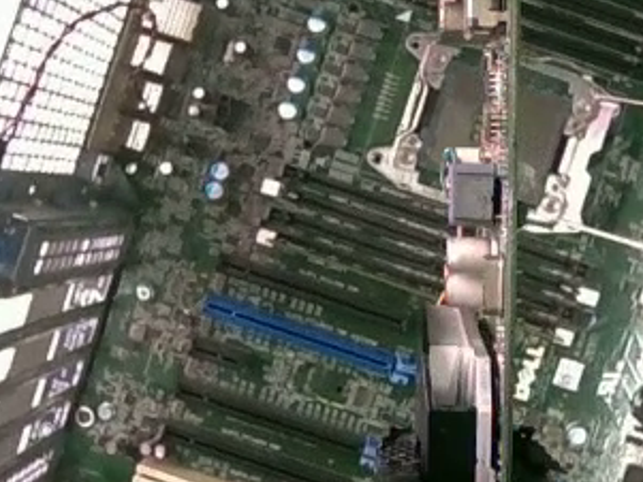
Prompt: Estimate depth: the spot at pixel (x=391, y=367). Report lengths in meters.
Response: around 0.377m

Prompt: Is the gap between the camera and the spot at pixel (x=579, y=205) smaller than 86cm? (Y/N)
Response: Y

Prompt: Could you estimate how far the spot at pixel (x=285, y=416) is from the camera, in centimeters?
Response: around 39.4cm

